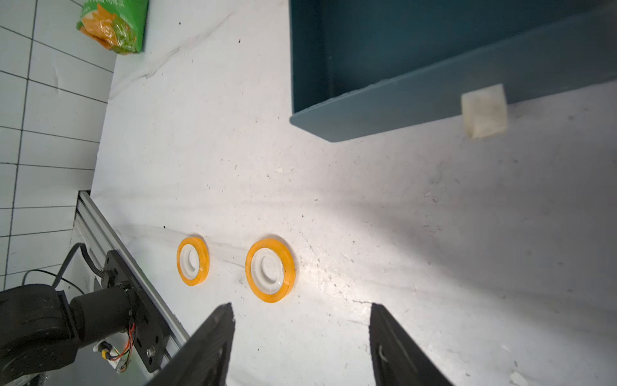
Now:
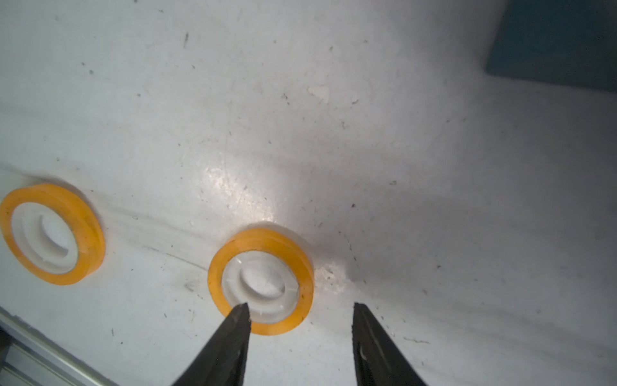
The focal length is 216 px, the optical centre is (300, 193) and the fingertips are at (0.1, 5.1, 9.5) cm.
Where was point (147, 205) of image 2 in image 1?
[224, 238]
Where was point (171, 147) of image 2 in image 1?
[232, 208]
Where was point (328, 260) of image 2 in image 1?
[298, 250]
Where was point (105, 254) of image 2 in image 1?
[209, 268]
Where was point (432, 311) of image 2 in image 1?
[362, 275]
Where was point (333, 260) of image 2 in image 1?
[300, 250]
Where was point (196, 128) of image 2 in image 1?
[240, 198]
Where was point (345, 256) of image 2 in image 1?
[305, 246]
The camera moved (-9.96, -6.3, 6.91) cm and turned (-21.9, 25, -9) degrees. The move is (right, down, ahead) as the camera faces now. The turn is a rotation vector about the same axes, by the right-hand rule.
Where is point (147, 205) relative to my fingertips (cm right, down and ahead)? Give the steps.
Same point in image 1: (224, 238)
Lens distortion: small
Without the rotation = (224, 238) rotated by (21.9, -25, 9) degrees = (86, 128)
Parallax in y = 128 - 205 = -77 px
Pixels from centre = 128 - 193 = -65 px
Depth = (focal length * move down - pixels from centre * move ahead) / parallax = (216 * (-6.3) - (-65) * 6.91) / (-77) = (-1360.8 - (-449.15)) / (-77) = -911.65 / (-77) = 11.8 cm
Right of the camera = (x - centre x) * depth / focal length = (147 - 300) * 11.8 / 216 = -8.4 cm
Down from the camera = (y - centre y) * depth / focal length = (205 - 193) * 11.8 / 216 = 0.7 cm
Offset = (right, down, depth) - fingertips = (-8.4, 0.7, 11.8) - (0.1, 5.1, 9.5) = (-8.5, -4.4, 2.3) cm
Between the fingers? no
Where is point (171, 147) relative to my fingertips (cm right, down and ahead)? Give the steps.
Same point in image 1: (232, 208)
Lens distortion: small
Without the rotation = (232, 208) rotated by (21.9, -25, 9) degrees = (97, 88)
Parallax in x = 97 - 171 = -74 px
Pixels from centre = 97 - 300 = -203 px
Depth = (focal length * move right - pixels from centre * move ahead) / parallax = (216 * (-9.96) - (-203) * 6.91) / (-74) = (-2151.36 - (-1402.73)) / (-74) = -748.63 / (-74) = 10.1 cm
Right of the camera: about -6.0 cm
Down from the camera: about -2.0 cm
Offset = (right, down, depth) - fingertips = (-6.0, -2.0, 10.1) - (0.1, 5.1, 9.5) = (-6.1, -7.1, 0.6) cm
Between the fingers? no
